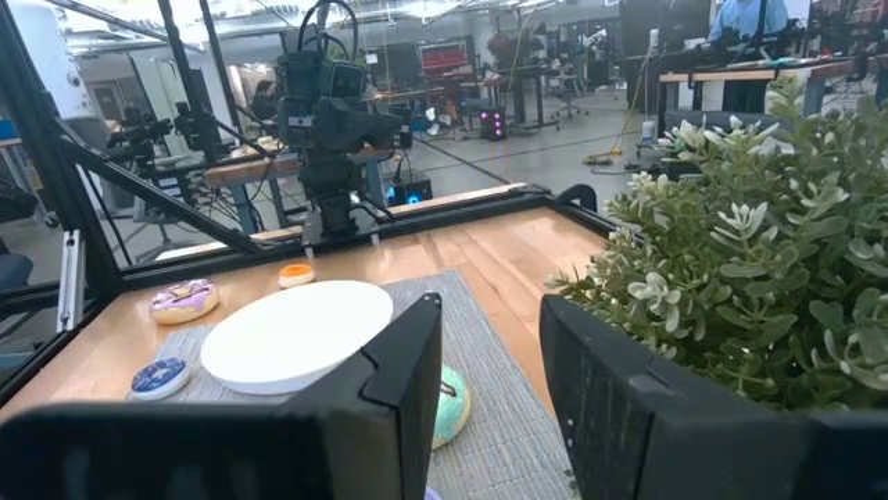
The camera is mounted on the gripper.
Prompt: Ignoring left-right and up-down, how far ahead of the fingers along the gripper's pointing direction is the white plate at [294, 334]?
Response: Roughly 34 cm ahead of the tips.

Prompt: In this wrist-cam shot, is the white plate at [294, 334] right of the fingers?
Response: no

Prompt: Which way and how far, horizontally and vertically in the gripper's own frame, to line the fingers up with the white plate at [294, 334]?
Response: It's 17 cm to the left and 20 cm down in the gripper's frame.

